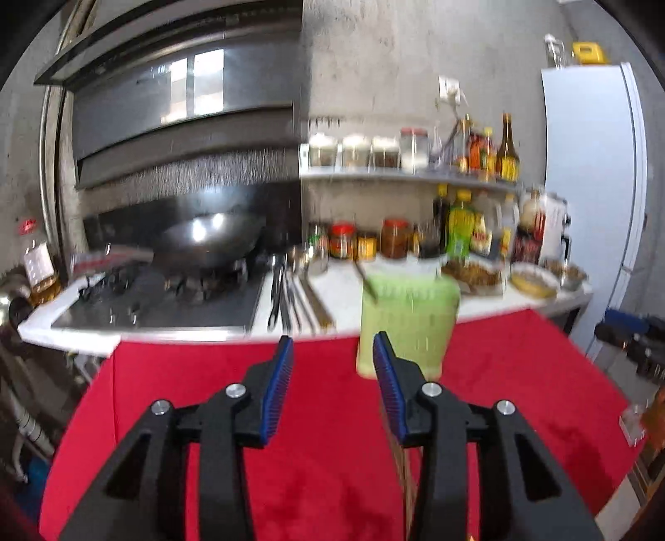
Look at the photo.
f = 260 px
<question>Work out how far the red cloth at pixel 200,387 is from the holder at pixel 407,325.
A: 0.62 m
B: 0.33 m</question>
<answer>B</answer>
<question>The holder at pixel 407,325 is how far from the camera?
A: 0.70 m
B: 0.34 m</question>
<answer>B</answer>
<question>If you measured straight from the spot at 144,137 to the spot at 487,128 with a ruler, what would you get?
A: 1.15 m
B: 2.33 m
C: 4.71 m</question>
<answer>A</answer>
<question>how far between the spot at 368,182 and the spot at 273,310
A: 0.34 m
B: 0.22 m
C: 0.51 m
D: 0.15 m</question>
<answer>C</answer>
